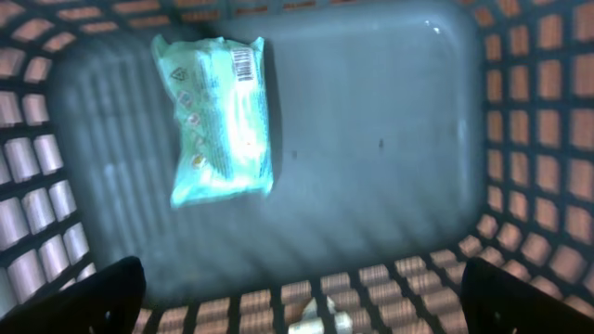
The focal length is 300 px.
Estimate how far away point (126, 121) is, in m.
0.244
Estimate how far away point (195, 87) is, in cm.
22.2
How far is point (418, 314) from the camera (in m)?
0.224
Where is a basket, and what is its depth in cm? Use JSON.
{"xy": [526, 230], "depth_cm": 24.8}
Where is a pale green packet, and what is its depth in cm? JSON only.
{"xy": [211, 69], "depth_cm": 22.3}
